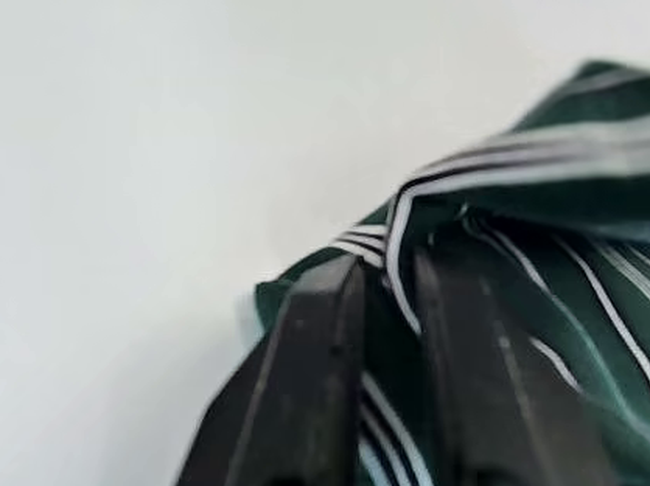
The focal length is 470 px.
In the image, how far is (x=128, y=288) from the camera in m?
0.100

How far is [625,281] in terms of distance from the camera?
11.3cm

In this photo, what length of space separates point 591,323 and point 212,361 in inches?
3.37

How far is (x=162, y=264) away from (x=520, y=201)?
3.06 inches

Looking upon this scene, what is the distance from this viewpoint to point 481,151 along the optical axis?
0.096 m

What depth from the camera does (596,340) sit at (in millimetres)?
104

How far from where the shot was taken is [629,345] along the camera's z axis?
4.20 inches

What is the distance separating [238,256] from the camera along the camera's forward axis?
117 millimetres

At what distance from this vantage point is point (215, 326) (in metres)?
0.105

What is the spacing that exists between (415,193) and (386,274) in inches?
0.68

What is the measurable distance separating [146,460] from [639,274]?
120 mm

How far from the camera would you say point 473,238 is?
10.1cm

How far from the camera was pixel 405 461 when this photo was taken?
0.081m

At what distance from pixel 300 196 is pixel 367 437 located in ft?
0.245

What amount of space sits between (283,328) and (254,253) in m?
0.051

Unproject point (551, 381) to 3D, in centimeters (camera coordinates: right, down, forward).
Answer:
(2.9, 1.8, 5.9)

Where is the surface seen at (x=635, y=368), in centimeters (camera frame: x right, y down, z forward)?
(7.1, 2.9, 10.5)

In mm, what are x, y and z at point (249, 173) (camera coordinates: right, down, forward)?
(-21, -19, 131)
